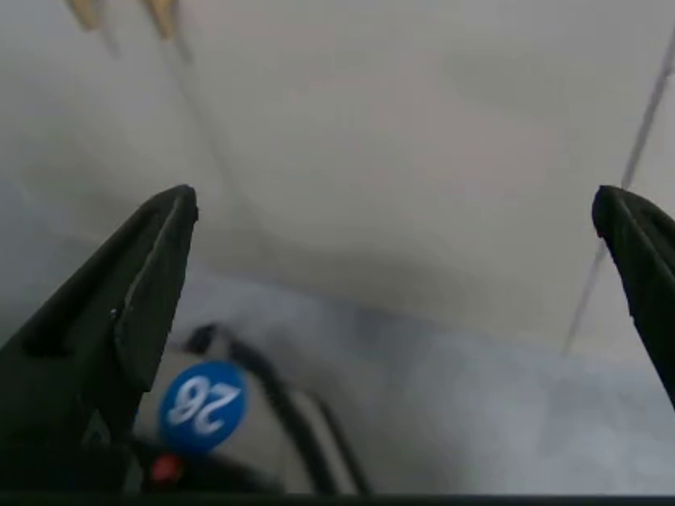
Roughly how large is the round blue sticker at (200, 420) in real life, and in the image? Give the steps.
Actual size ≈ 9.4 cm
Edge pixels: (198, 453), (205, 364)
Apparent size = √((205 - 198)² + (453 - 364)²) = 89 px
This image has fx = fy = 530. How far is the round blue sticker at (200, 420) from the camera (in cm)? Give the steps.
Depth = focal length · actual size / apparent size = 530 · 9.4 / 89 = 56.0 cm
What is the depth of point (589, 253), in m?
0.491
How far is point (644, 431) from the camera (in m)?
0.677
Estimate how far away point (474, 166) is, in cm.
45.2
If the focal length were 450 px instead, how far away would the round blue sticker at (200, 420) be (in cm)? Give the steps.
Depth = focal length · actual size / apparent size = 450 · 9.4 / 89 = 47.5 cm
